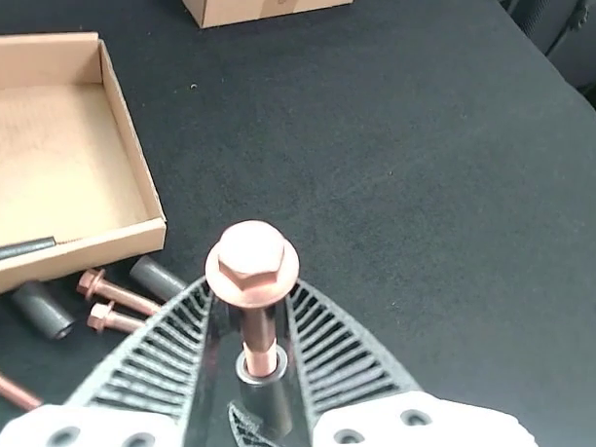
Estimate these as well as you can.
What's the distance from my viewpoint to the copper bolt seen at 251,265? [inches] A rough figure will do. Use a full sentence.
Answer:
The copper bolt seen at 251,265 is at a depth of 4 in.
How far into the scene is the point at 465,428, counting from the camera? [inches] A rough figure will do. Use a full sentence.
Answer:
The range from the camera to the point at 465,428 is 3 in.
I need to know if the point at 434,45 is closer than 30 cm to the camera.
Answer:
no
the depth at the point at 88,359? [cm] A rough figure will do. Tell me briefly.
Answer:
The depth of the point at 88,359 is 24 cm.
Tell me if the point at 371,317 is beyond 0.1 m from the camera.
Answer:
yes
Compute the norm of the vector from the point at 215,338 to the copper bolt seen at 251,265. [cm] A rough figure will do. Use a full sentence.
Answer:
The actual distance between the point at 215,338 and the copper bolt seen at 251,265 is close to 2 cm.
